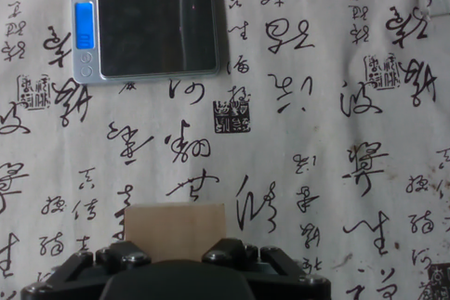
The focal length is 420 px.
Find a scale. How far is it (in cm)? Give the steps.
Position in the image: (145, 27)
Edge pixels: (73, 28), (214, 18)
Size in the image = √((214 - 73)² + (28 - 18)²) = 141 px
Real size ≈ 12.1 cm
Distance from the camera = focal length × real size / size in the image = 420 × 12.1 / 141 = 36.0 cm
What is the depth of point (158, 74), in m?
0.352
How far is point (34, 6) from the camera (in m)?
0.371
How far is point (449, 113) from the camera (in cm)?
35.6
